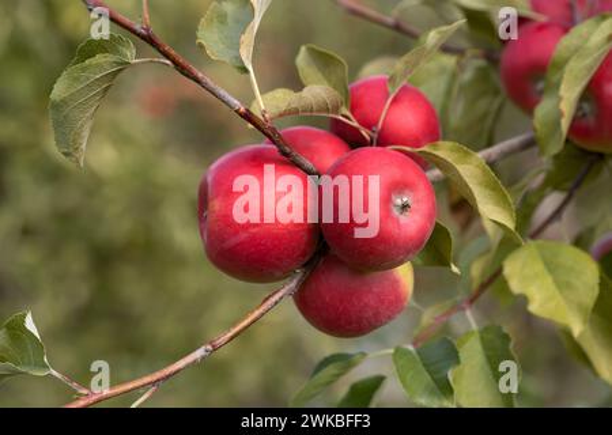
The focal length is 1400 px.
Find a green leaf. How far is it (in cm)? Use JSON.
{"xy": [86, 91], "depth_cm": 77.0}
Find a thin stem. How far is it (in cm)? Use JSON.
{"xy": [206, 347], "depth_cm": 74.7}
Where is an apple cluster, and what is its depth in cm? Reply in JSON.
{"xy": [346, 258], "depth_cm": 77.9}
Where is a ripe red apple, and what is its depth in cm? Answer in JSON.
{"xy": [256, 234], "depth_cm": 78.3}
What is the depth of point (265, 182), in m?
0.779
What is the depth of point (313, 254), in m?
0.815
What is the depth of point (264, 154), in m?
0.794
